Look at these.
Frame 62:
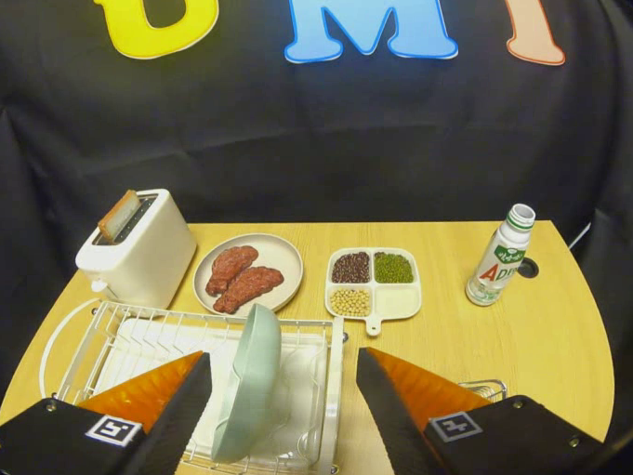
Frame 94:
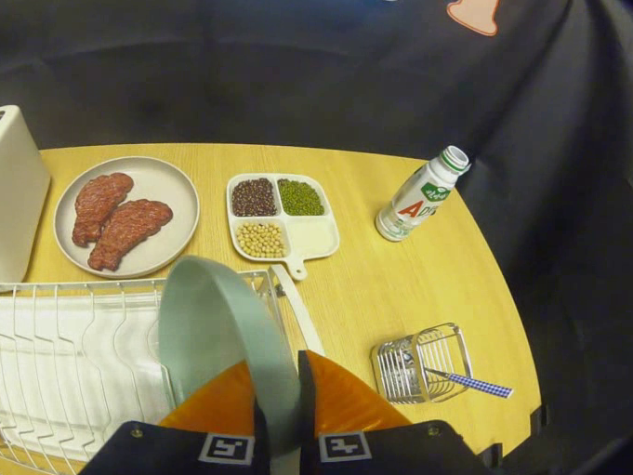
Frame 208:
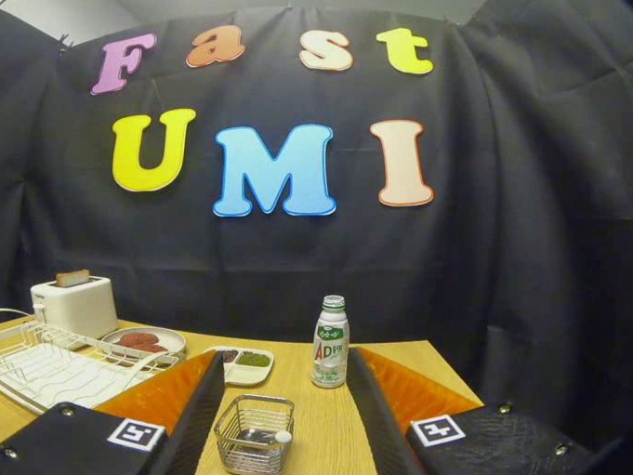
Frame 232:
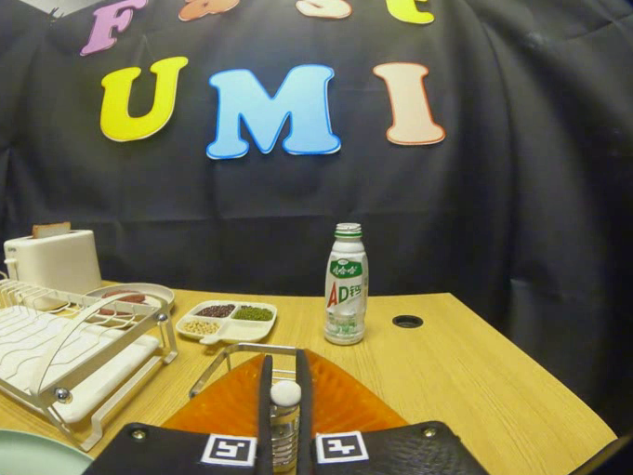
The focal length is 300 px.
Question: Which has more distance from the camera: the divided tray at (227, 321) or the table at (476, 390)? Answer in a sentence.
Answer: Between the table at (476, 390) and the divided tray at (227, 321), the object deeper in the scene is the divided tray.

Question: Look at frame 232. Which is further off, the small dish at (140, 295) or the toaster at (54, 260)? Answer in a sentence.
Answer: Comparing how far the small dish at (140, 295) and the toaster at (54, 260) are from the camera, the farther is the small dish.

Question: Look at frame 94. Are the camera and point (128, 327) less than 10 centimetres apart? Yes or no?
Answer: no

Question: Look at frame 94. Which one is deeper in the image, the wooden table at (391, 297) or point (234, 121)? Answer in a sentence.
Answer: Of point (234, 121) and the wooden table at (391, 297), the camera is farther from point (234, 121).

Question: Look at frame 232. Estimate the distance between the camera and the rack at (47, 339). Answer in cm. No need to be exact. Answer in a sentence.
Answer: In camera coordinates, the rack at (47, 339) has a depth of 29 centimetres.

